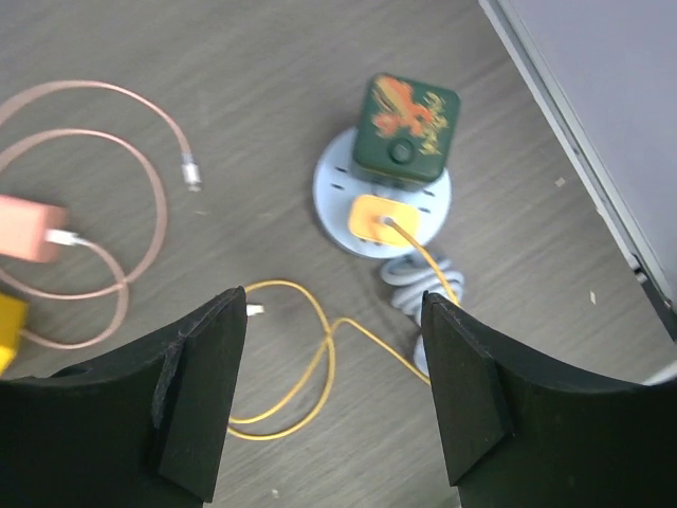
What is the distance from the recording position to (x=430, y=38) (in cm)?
33.3

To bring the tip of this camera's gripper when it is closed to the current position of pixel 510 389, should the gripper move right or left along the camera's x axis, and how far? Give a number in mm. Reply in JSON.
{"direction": "right", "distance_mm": 32}

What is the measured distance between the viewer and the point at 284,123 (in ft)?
1.07

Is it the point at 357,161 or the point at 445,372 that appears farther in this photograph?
the point at 357,161

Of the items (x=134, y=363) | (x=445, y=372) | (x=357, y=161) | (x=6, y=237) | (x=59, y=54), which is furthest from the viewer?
(x=59, y=54)

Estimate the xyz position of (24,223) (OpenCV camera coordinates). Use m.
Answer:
(-0.222, -0.021, 0.289)

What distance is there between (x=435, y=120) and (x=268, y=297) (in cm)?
18.2

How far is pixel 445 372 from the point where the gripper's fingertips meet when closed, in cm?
5.0

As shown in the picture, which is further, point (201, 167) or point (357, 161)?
point (201, 167)

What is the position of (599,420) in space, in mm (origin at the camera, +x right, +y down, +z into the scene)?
(30, 19, 48)

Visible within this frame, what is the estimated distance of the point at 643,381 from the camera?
0.35 meters

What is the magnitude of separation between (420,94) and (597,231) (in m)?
0.21

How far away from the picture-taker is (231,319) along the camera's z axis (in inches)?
5.09

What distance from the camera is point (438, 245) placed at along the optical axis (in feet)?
1.11

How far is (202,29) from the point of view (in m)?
0.32

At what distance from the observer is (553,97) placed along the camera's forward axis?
0.34 meters

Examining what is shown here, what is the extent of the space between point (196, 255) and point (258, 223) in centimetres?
5.5

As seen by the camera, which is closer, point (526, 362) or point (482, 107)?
point (526, 362)

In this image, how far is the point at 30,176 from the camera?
31.4 cm

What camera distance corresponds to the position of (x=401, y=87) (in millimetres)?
239

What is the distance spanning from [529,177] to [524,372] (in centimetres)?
30.4

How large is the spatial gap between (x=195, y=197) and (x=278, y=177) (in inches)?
2.63

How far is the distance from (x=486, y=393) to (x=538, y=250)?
0.30 meters

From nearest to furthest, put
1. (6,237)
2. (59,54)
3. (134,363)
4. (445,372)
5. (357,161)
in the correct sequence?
(134,363), (445,372), (357,161), (6,237), (59,54)

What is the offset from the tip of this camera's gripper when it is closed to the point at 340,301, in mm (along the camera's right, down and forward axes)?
(3, 20, 183)

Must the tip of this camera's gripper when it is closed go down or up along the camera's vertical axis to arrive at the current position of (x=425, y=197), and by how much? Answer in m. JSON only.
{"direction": "up", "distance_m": 0.059}

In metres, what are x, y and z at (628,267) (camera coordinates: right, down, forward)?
(0.246, 0.012, 0.350)
